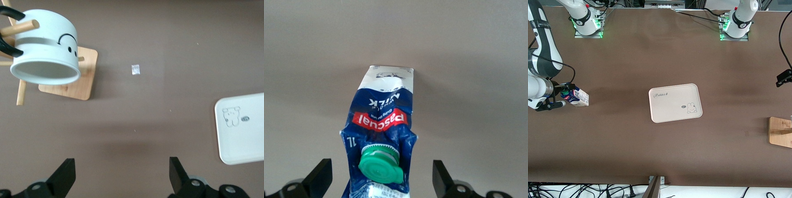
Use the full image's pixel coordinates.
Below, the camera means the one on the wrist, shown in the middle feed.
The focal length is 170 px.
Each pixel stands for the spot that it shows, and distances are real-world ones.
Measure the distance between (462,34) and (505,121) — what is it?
188 mm

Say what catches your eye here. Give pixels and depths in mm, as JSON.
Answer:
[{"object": "green cap", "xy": [380, 164], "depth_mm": 124}]

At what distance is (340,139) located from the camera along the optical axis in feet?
1.201

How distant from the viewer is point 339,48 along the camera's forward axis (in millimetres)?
282

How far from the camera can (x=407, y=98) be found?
0.183m

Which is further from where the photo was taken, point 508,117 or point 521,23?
point 508,117

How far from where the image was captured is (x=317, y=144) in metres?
0.376

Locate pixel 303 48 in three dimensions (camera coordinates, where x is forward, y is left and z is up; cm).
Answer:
(28.5, 15.4, 8.5)

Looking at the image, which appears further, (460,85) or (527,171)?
(527,171)

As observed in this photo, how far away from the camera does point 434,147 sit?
1.184ft

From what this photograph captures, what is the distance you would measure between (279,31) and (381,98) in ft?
0.733

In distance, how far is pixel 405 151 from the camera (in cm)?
13.6

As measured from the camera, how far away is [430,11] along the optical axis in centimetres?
25.2

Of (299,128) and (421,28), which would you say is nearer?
(421,28)

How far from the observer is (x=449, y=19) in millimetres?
254

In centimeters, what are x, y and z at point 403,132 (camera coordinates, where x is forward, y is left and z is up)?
(13.7, -0.6, -2.7)

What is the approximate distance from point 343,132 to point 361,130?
0.050ft

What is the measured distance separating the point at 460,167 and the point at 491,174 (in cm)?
7.4
